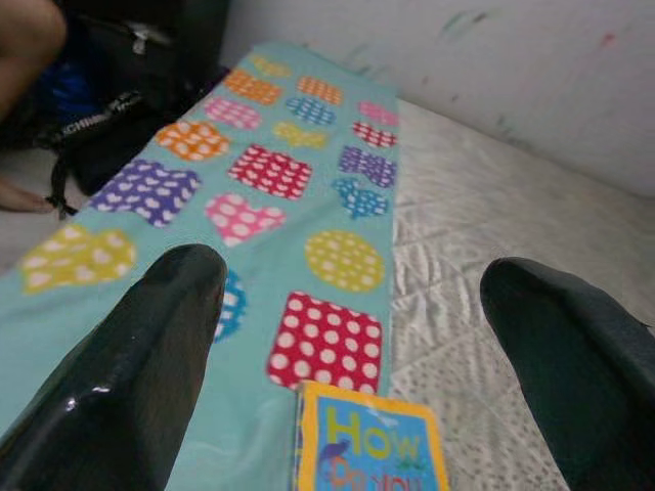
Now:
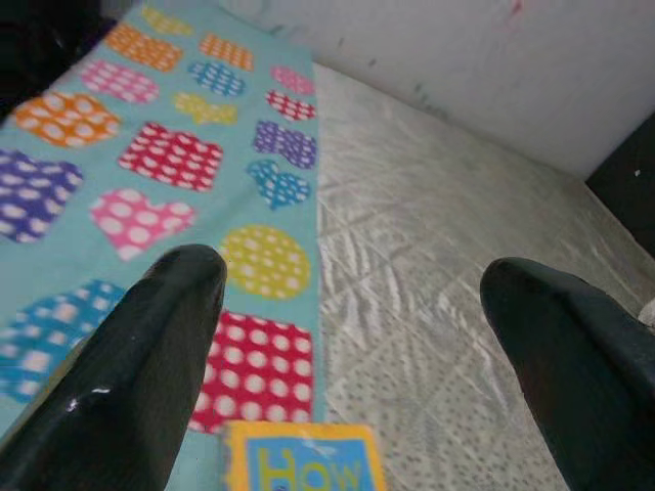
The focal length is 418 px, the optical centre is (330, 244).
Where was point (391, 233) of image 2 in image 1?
[464, 249]
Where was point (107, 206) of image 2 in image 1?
[218, 205]
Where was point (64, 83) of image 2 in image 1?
[192, 113]
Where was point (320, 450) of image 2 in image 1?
[383, 420]
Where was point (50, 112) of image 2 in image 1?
[181, 134]
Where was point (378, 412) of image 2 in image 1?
[440, 400]
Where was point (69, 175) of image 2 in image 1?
[191, 180]
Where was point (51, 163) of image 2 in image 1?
[179, 171]
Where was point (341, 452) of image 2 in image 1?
[402, 425]
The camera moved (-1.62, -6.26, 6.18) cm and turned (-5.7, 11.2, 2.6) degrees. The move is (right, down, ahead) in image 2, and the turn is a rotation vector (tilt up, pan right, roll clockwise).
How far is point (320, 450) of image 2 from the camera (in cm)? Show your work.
Match in image 1: (383, 420)
Lens distortion: small
With the camera's turn undone = (383, 420) rotated by (5.7, -11.2, -2.6) degrees = (307, 371)
Shift in y = 371 - 450 = -79 px
Pixels from centre = 371 - 244 = 127 px
Depth = (focal length · move down - pixels from centre · move ahead) / shift = (418 · (-6.26) - 127 · 6.18) / (-79) = (-2616.68 - 784.86) / (-79) = -3401.54 / (-79) = 43.1 cm
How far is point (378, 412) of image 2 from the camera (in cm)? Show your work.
Match in image 1: (440, 400)
Lens distortion: small
With the camera's turn undone = (440, 400) rotated by (5.7, -11.2, -2.6) degrees = (359, 347)
Shift in y = 347 - 412 = -65 px
Pixels from centre = 347 - 244 = 103 px
Depth = (focal length · move down - pixels from centre · move ahead) / shift = (418 · (-6.26) - 103 · 6.18) / (-65) = (-2616.68 - 636.54) / (-65) = -3253.22 / (-65) = 50.0 cm
